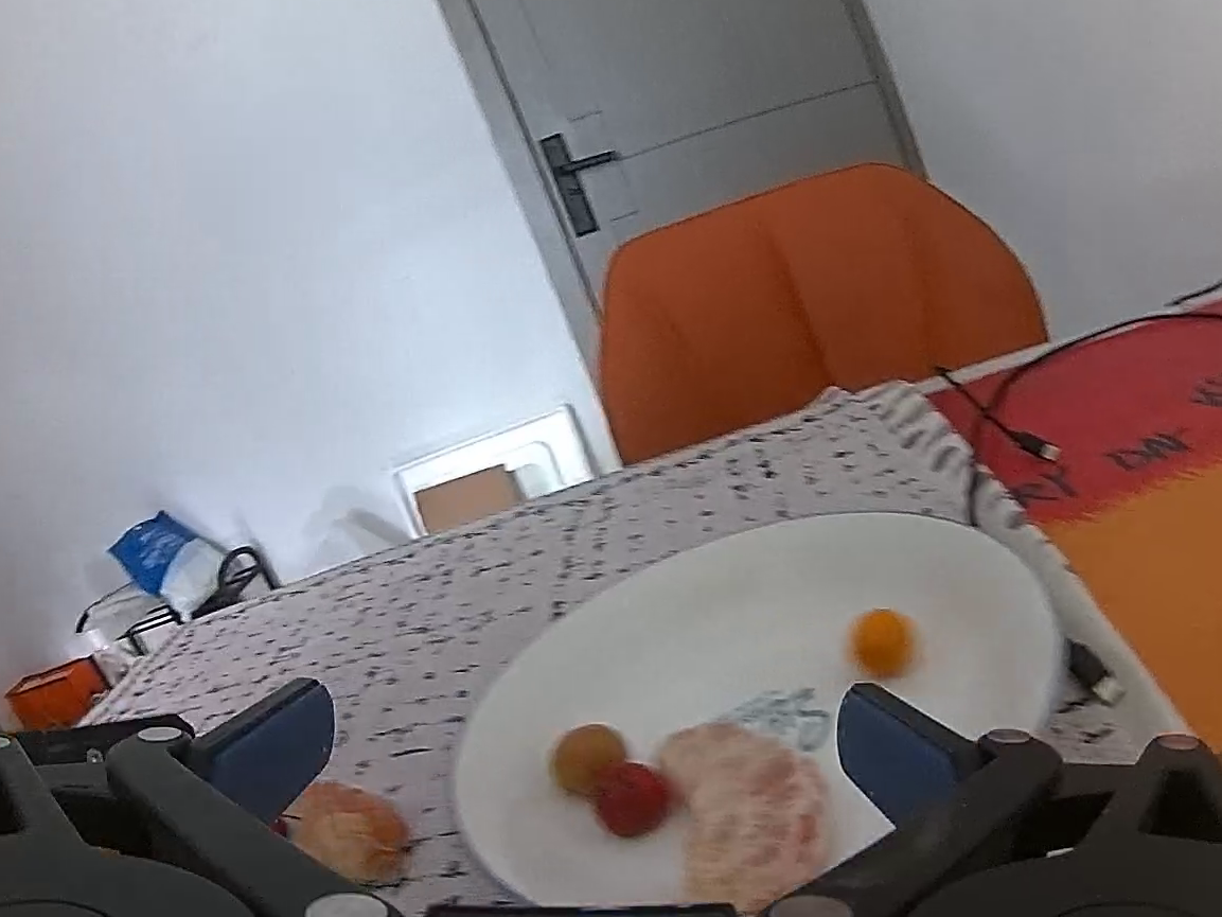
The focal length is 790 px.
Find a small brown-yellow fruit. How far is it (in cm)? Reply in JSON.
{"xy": [585, 752], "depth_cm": 25.9}
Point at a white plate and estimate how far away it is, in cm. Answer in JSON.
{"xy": [726, 628], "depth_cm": 31.8}
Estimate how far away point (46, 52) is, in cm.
155.6
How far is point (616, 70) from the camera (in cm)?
154.0
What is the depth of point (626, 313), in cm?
78.4
